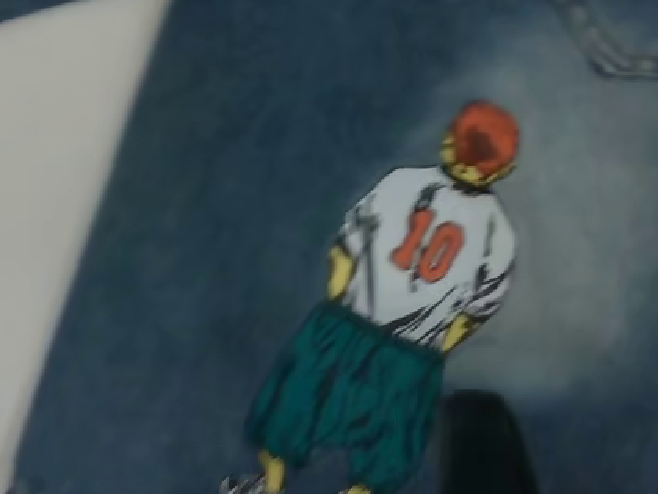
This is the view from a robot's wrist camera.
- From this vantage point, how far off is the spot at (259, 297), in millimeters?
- Approximately 349 millimeters.
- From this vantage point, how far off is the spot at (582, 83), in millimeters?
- Approximately 353 millimeters.
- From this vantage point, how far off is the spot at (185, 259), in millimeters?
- Approximately 349 millimeters.
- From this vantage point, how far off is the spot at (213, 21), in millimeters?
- Approximately 354 millimeters.
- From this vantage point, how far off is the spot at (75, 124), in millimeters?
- Approximately 354 millimeters.
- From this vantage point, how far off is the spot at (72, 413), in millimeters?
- Approximately 346 millimeters.
